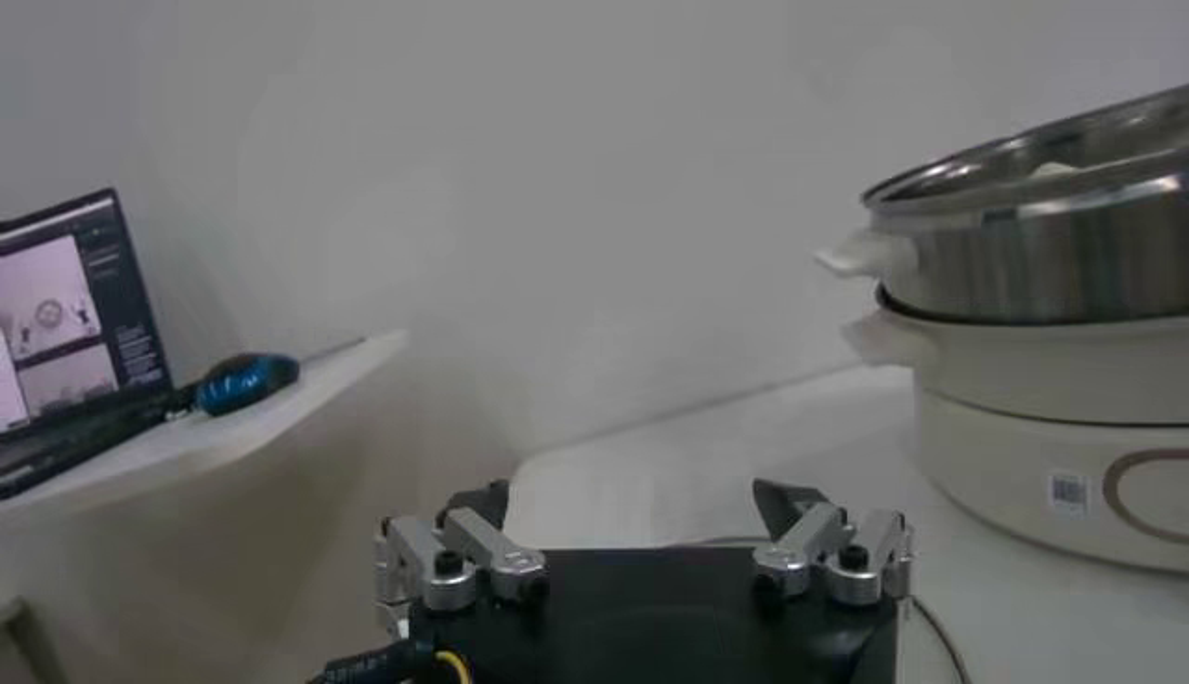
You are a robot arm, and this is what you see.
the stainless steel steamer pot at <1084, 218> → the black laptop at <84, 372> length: 91.5 centimeters
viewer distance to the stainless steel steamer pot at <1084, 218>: 27.1 centimeters
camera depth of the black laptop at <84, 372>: 69.1 centimeters
